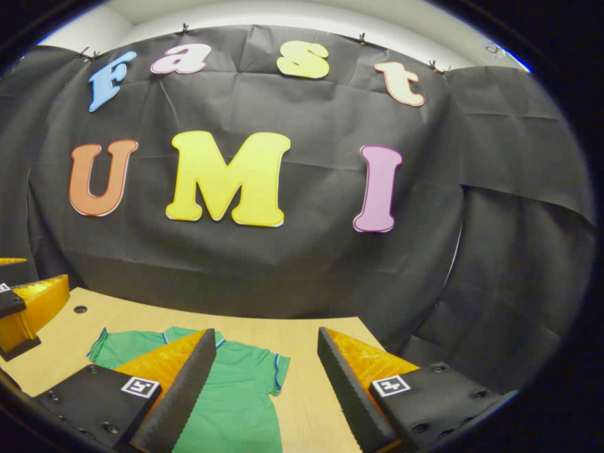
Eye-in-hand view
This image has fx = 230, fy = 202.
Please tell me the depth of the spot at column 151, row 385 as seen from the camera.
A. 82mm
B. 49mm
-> B
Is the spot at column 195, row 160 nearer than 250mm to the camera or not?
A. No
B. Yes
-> A
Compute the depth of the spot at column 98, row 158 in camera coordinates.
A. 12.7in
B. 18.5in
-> B
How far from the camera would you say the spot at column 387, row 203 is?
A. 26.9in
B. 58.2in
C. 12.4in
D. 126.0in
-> A
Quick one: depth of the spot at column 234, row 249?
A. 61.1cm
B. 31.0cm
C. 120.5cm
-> A
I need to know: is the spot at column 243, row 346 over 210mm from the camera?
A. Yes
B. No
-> A
